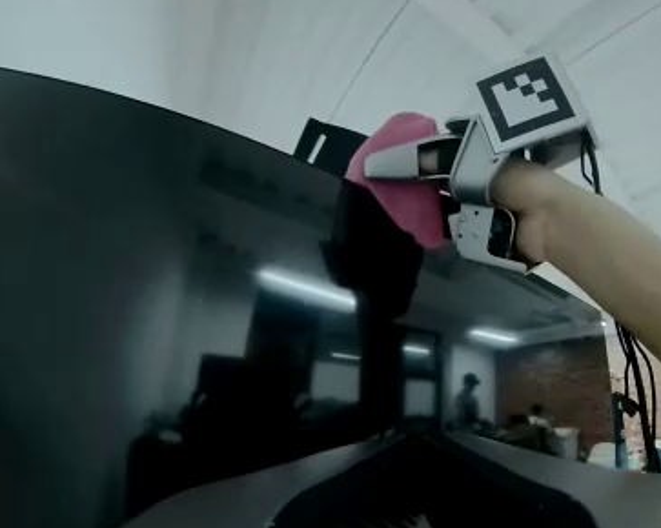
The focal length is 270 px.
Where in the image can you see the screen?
(42, 310)

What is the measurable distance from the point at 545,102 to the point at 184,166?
0.906ft

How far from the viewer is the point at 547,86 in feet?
0.41

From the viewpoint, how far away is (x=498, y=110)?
0.15 metres

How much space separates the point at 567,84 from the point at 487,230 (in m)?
0.12

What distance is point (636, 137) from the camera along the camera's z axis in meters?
0.92

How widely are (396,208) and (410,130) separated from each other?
0.246 feet

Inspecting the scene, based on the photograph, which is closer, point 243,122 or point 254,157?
point 254,157

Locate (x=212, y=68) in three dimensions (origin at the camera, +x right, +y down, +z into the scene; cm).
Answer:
(-68.8, -104.1, 136.4)

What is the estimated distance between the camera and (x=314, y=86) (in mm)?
1400

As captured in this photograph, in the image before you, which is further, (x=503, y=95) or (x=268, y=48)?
(x=268, y=48)

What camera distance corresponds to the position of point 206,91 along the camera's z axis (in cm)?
147.6

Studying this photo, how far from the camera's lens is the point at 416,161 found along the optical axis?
8.37 inches

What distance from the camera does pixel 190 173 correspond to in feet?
0.76

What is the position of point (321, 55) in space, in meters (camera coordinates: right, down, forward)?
(-0.099, -1.030, 1.240)

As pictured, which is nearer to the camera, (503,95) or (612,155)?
(503,95)

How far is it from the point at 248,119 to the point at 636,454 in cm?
578.1

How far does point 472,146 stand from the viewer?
0.17 m
